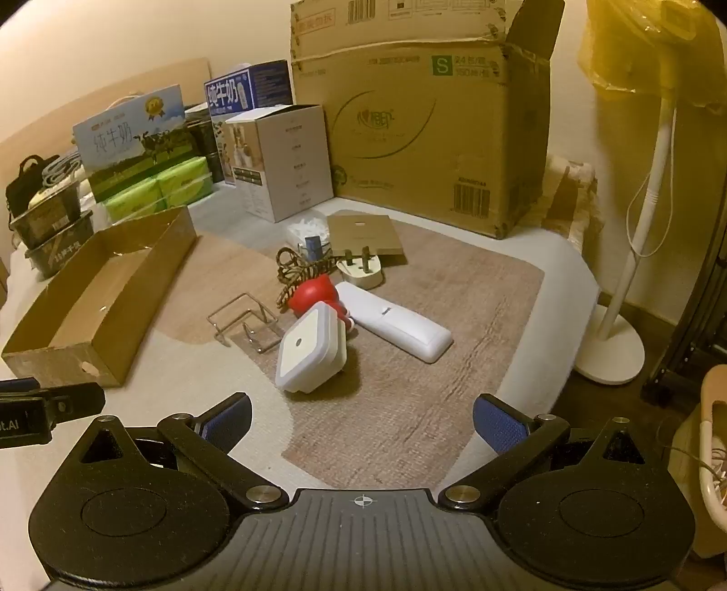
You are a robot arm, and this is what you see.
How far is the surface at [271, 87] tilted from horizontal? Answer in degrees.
About 90 degrees
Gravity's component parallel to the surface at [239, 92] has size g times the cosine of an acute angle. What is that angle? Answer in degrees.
About 2 degrees
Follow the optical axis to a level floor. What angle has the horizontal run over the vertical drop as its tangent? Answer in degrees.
About 52 degrees
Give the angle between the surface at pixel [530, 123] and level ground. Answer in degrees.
About 88 degrees
